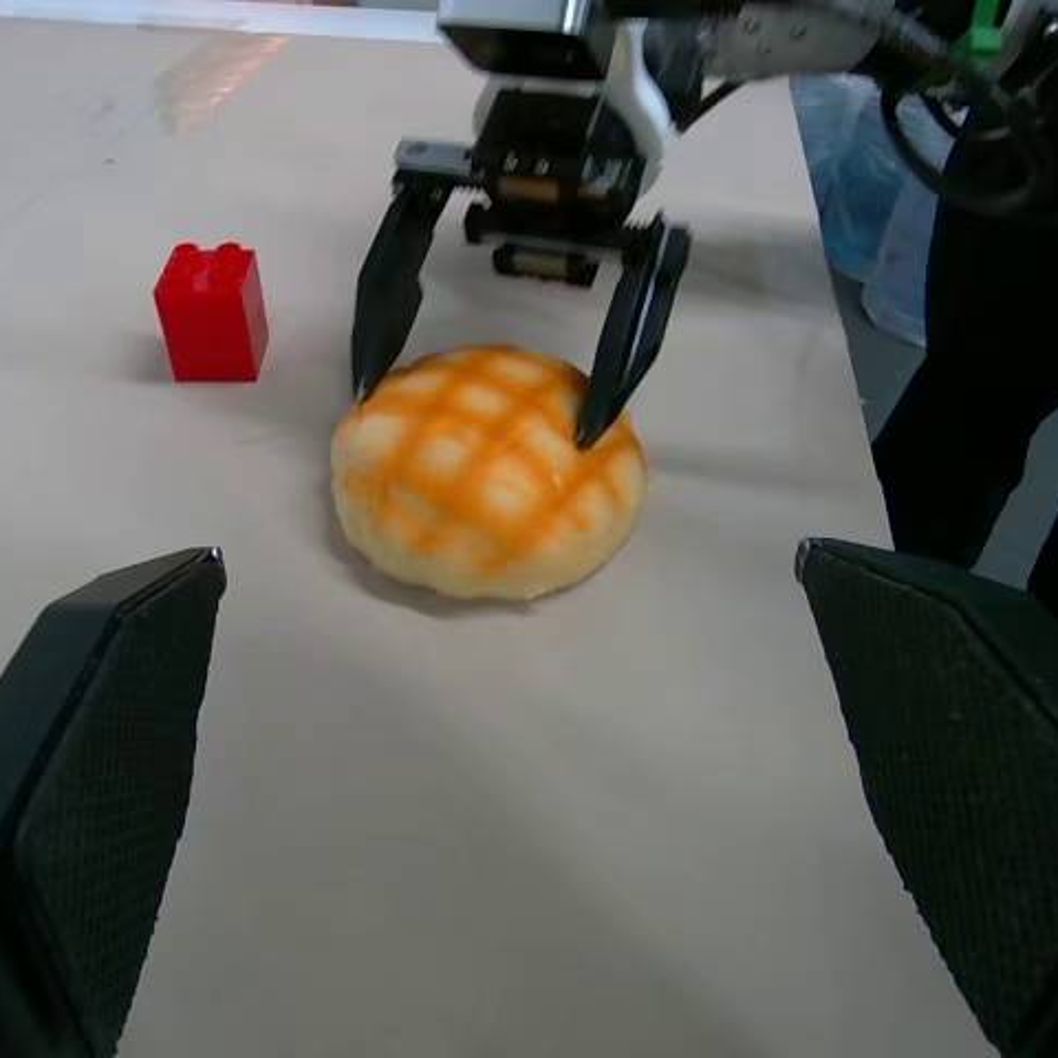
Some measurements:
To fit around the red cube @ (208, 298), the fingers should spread 3.5 cm.
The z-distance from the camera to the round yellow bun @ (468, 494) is 22.7 cm.
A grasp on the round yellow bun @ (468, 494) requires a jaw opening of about 9.0 cm.
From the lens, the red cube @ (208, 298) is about 29.0 cm away.
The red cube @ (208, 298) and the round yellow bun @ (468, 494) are 12.5 cm apart.
